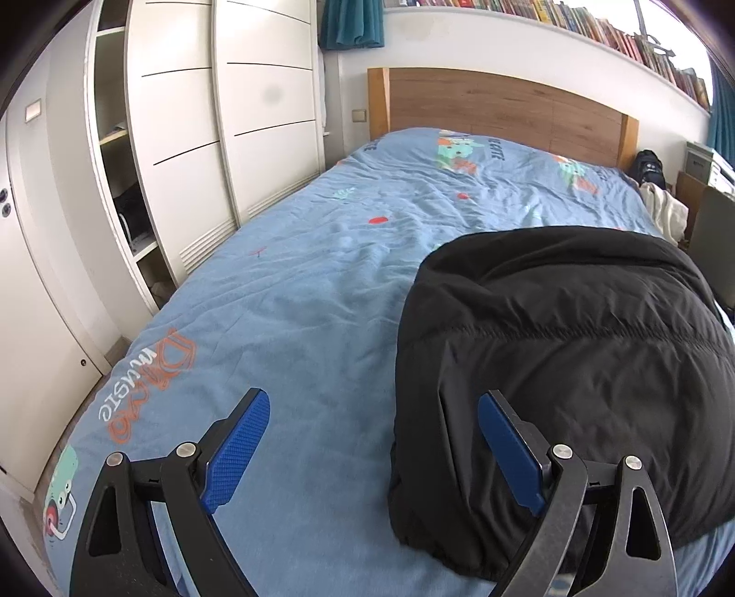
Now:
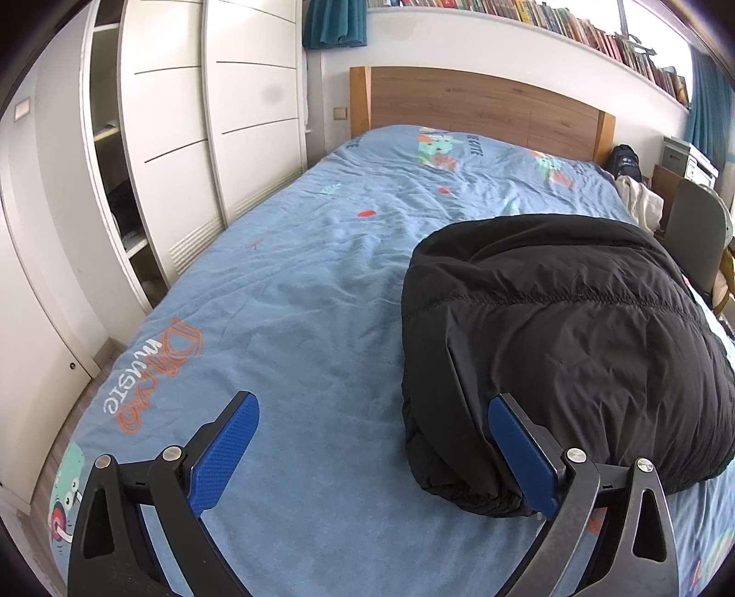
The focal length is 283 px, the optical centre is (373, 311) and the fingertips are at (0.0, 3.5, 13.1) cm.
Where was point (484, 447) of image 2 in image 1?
[467, 516]
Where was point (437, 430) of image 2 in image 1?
[421, 487]
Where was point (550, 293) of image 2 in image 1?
[571, 327]
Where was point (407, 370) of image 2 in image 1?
[398, 407]
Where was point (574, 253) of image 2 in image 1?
[601, 275]
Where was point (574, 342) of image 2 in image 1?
[594, 391]
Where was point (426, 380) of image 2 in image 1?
[416, 428]
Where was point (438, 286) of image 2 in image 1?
[440, 313]
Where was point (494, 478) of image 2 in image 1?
[477, 548]
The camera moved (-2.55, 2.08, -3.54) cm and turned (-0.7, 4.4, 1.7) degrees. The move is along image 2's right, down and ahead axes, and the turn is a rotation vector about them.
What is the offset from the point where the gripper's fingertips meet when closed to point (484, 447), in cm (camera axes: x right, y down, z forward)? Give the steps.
Match in image 1: (467, 516)
Lens distortion: too large to triangulate
Depth ≈ 16.0 cm
Right of the camera ≈ 7.3 cm
Down from the camera ≈ 9.0 cm
Offset = (right, down, depth) - fingertips = (7.3, 9.0, 16.0) - (0.0, 3.5, 13.1) = (7.3, 5.5, 2.9) cm
Between the fingers? no
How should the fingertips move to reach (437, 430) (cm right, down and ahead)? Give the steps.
Match in image 1: (421, 487)
Lens distortion: too large to triangulate
Depth ≈ 19.0 cm
Right of the camera ≈ 4.6 cm
Down from the camera ≈ 8.6 cm
Offset = (right, down, depth) - fingertips = (4.6, 8.6, 19.0) - (0.0, 3.5, 13.1) = (4.6, 5.1, 5.9) cm
Between the fingers? no
